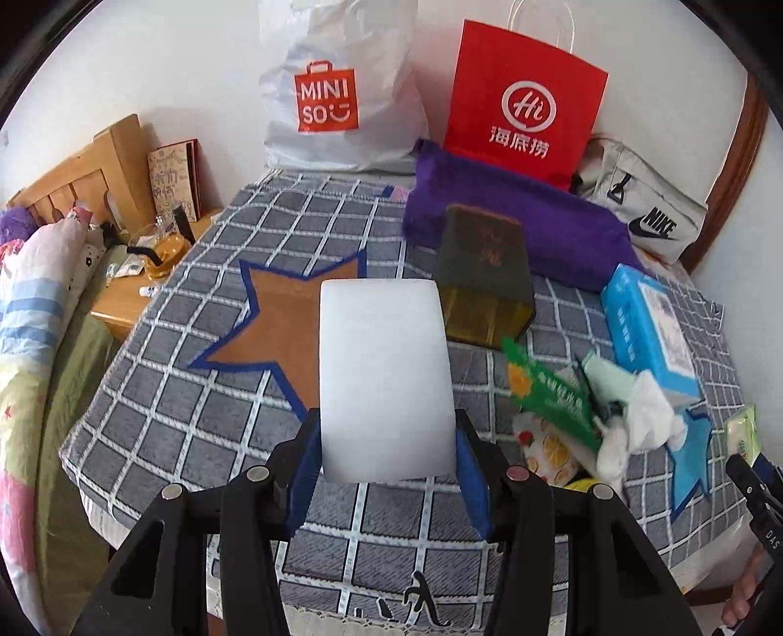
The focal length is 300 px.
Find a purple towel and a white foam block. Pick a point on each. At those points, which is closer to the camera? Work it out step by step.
Purple towel: pixel (577, 243), depth: about 35.6 cm
White foam block: pixel (387, 398), depth: about 10.4 cm
Depths: 10.4 < 35.6
Closer to the camera: white foam block
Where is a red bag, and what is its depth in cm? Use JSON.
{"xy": [526, 102], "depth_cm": 29.7}
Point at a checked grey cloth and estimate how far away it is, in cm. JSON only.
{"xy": [159, 422], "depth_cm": 17.3}
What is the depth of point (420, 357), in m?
0.109
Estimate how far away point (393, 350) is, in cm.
10.9
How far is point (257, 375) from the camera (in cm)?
21.1
